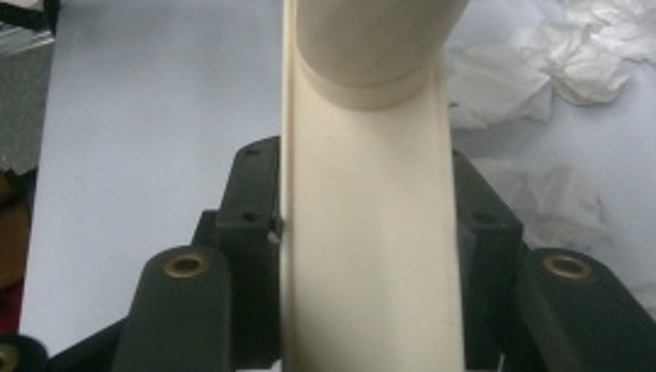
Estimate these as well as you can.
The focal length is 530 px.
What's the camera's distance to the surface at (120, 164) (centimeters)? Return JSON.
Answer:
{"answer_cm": 26.4}
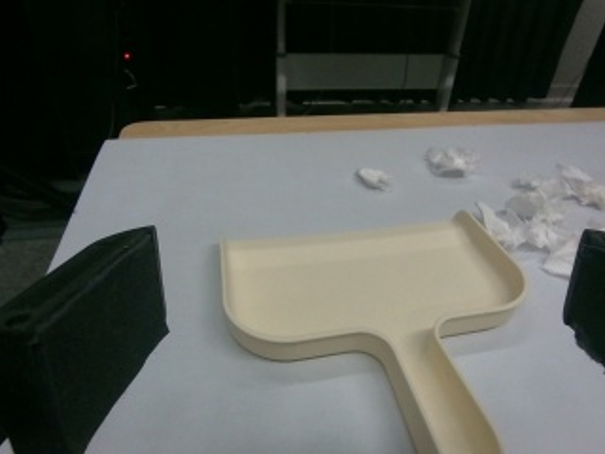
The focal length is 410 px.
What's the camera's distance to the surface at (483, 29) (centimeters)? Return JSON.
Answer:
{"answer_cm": 209.4}
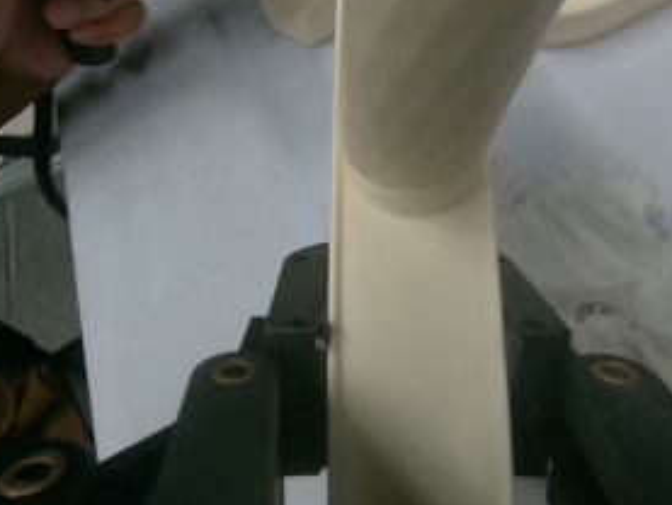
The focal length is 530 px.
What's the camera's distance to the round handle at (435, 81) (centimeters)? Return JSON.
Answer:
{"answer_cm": 6.0}
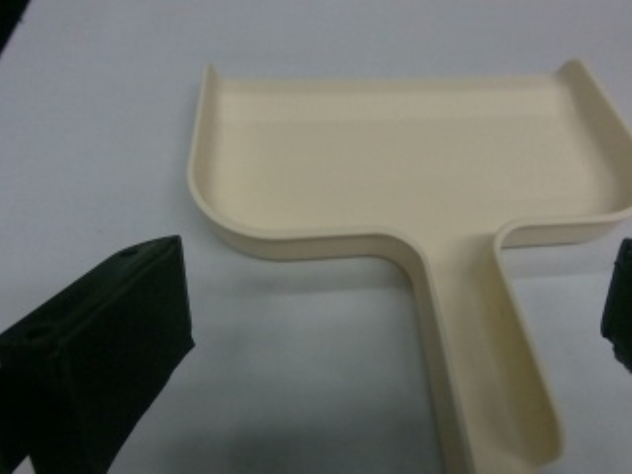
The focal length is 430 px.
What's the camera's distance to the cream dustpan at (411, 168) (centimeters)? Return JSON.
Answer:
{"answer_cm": 17.3}
